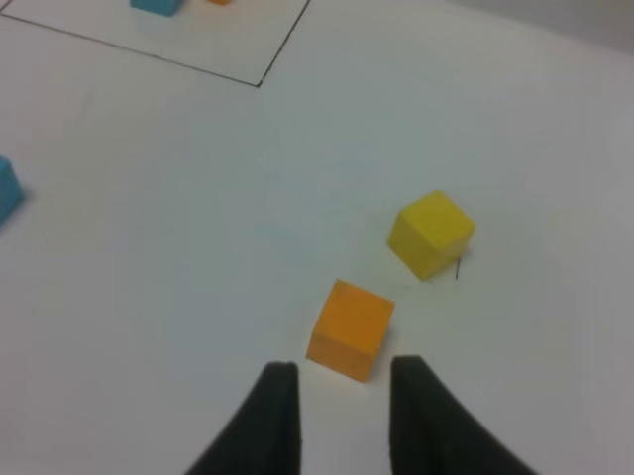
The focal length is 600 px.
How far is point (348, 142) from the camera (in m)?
0.51
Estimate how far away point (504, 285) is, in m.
0.44
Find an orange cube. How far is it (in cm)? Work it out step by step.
Pixel: (352, 330)
Edge pixels: (334, 370), (366, 291)
Span in the image = sqrt((366 - 334)^2 + (370 - 291)^2) = 85 px
Real span: about 5.4 cm
Distance = focal length * real span / span in the image = 600 * 5.4 / 85 = 38.1 cm
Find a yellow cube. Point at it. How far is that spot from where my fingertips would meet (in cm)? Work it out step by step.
Where the fingertips would meet: pixel (331, 388), depth: about 12.0 cm
Yellow cube: pixel (431, 235), depth: about 40.9 cm
Ahead = object depth - fingertip depth = 40.9 - 12.0 = 28.9 cm
Right of the fingertips: about 7.4 cm
Down from the fingertips: about -3.2 cm
Distance = sqrt(ahead^2 + right^2 + down^2) = sqrt(28.9^2 + 7.4^2 + (-3.2)^2) = 30.0 cm
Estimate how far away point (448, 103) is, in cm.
56.3
